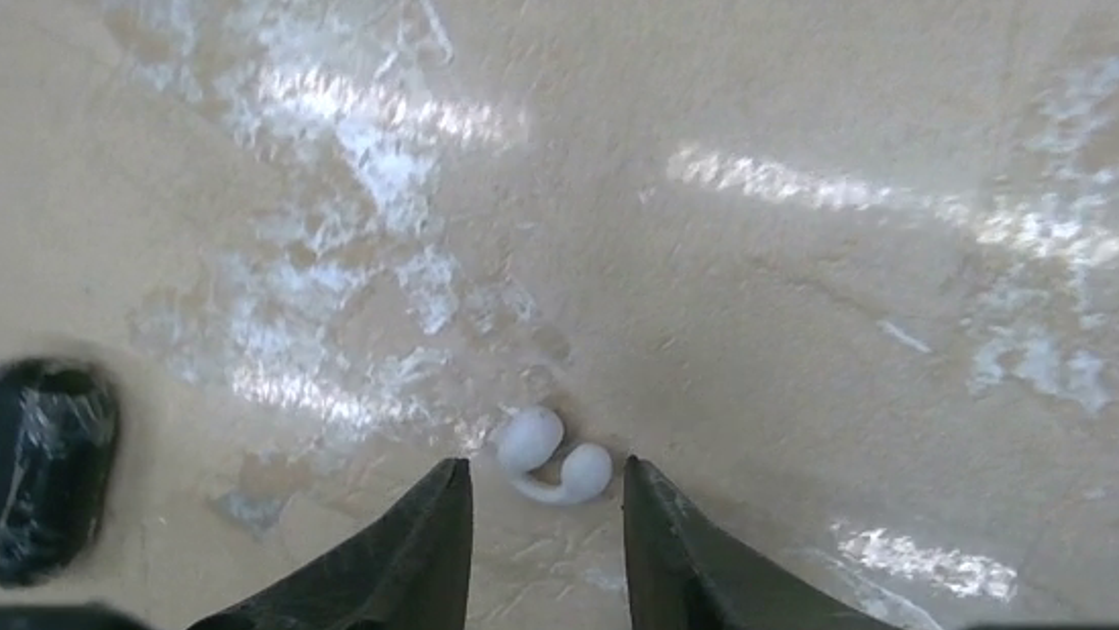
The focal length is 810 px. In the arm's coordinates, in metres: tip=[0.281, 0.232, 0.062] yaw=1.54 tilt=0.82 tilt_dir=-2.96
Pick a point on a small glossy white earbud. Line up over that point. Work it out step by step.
Small glossy white earbud: pixel (528, 439)
Going straight down, the gripper lands at: (593, 434)
Gap right in the image ~ -0.014 m
Gap up in the image ~ 0.000 m
Image right, in the arm's axes = (cos(yaw), sin(yaw)) = (cos(1.54), sin(1.54)) = (0.031, 1.000)
Image up, in the arm's axes = (-sin(yaw), cos(yaw)) = (-1.000, 0.031)
Move = gap right * image right + gap up * image up = -0.014 * (0.031, 1.000) + 0.000 * (-1.000, 0.031) = (0.000, -0.014) m
Goal = tip + move = (0.281, 0.232) + (0.000, -0.014) = (0.281, 0.218) m
Distance to move = sqrt(0.000**2 + (-0.014)**2) = 0.014 m
Lined up already (within 0.02 m)? 0.014 < 0.02, so yes
